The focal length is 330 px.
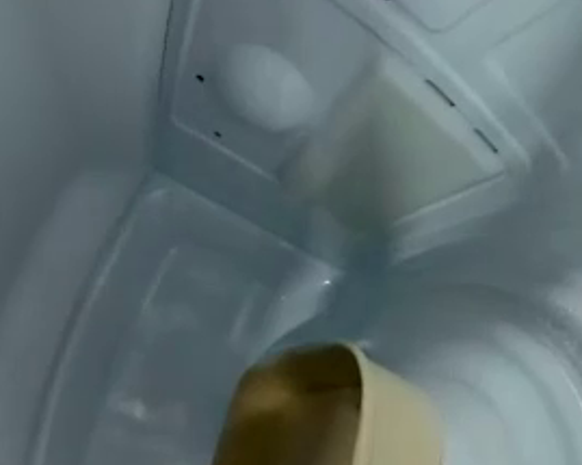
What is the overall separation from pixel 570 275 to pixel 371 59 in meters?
0.108

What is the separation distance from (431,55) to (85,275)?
248 mm

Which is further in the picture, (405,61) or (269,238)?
(269,238)

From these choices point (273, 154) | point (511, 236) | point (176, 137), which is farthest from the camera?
point (176, 137)

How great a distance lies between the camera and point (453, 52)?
9.3 cm

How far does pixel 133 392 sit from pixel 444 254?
251mm

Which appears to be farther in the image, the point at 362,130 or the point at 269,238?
the point at 269,238

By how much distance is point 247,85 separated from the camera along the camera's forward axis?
0.145 metres

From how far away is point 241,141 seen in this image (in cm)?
17.9

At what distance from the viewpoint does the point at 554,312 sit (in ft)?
0.311

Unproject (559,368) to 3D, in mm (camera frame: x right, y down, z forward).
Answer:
(95, 45, 84)

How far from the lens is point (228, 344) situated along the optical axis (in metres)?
0.256

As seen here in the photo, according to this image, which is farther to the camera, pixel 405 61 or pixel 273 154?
pixel 273 154

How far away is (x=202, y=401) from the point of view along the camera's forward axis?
24.0 centimetres

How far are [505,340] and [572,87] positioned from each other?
0.098 m

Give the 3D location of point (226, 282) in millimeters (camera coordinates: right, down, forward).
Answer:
(-53, 39, 265)

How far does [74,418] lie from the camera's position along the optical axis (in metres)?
0.209

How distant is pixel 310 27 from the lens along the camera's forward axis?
4.25 inches

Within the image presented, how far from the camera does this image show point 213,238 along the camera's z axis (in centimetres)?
26.7

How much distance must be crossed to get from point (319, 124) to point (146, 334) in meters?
0.210

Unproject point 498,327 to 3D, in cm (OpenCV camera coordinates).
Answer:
(8.8, 3.8, 11.6)

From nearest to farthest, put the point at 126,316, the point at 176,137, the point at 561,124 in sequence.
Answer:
the point at 561,124, the point at 176,137, the point at 126,316

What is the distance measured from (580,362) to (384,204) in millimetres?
115
